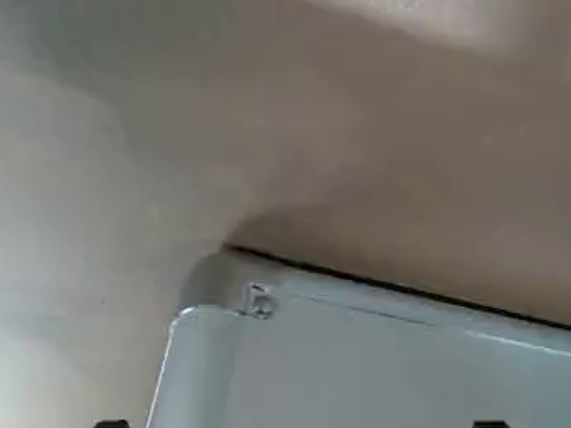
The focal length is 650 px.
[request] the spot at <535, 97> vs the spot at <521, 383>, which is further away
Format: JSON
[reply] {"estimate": "spot at <521, 383>"}
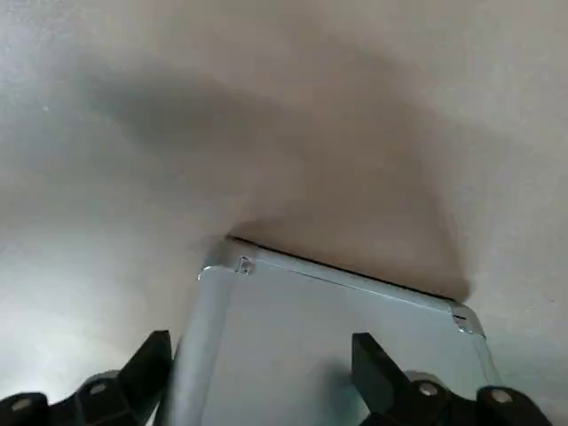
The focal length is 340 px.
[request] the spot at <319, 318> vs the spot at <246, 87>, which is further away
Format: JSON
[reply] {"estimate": "spot at <319, 318>"}
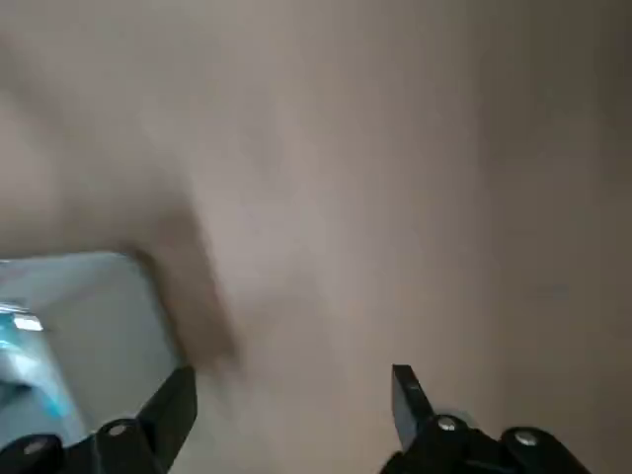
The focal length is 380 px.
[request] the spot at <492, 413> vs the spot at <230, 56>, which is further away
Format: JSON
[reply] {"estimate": "spot at <492, 413>"}
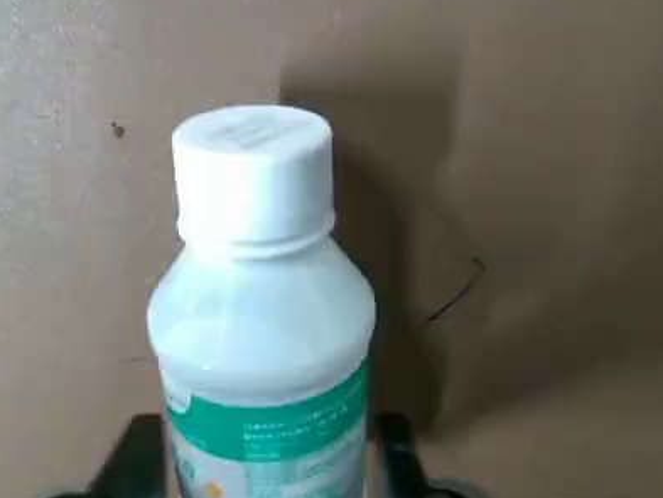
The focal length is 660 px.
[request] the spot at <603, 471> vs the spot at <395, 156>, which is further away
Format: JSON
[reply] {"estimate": "spot at <603, 471>"}
